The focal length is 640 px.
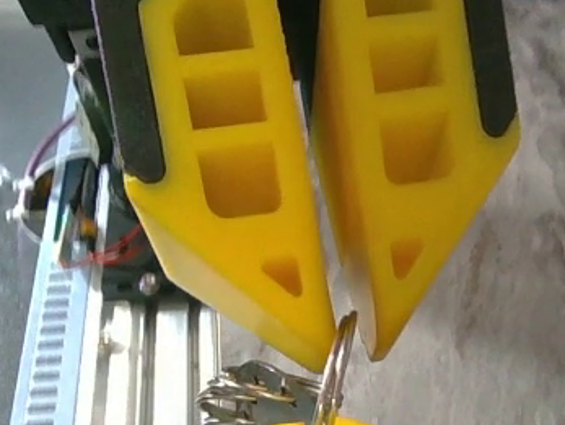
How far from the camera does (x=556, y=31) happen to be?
0.668 meters

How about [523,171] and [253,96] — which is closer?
[253,96]

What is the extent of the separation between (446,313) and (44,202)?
32.2 centimetres

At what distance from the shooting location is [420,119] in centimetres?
9.2

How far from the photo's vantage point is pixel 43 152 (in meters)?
0.531

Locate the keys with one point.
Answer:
(249, 394)

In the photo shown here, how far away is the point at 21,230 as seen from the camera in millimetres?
494

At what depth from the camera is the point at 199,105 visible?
0.093 m

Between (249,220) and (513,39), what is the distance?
0.645 metres

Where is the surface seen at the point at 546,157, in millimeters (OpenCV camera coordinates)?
(234, -49, 554)

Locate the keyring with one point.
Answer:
[339,360]

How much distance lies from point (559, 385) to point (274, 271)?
397mm

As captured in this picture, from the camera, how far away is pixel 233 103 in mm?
94

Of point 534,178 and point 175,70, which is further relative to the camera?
point 534,178

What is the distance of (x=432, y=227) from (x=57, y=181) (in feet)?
1.580

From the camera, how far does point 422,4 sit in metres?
0.096

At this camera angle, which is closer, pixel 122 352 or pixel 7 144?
pixel 122 352

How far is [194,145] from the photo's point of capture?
0.089m

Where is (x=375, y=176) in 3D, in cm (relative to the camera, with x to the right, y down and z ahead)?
(1.3, -0.5, 9.0)
